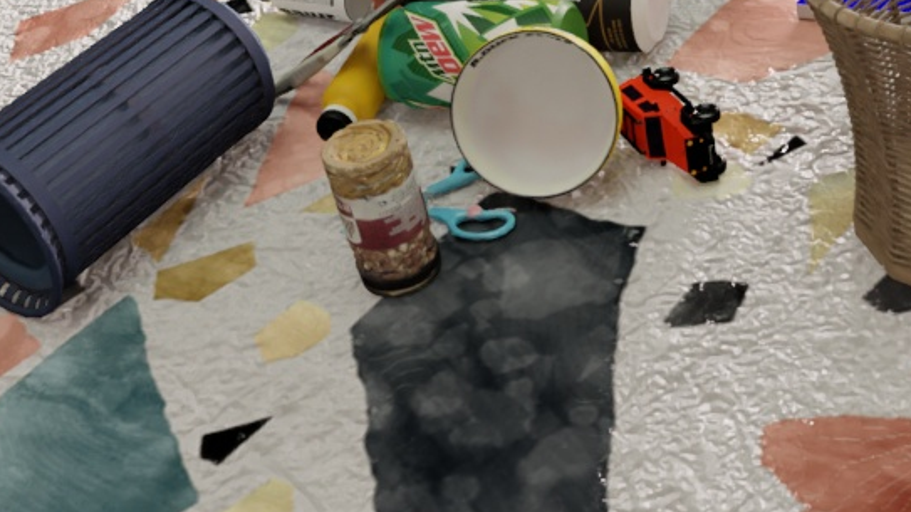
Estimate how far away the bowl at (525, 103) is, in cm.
106.3
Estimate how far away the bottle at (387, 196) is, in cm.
99.9
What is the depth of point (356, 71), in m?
1.185
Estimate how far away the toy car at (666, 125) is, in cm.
105.6
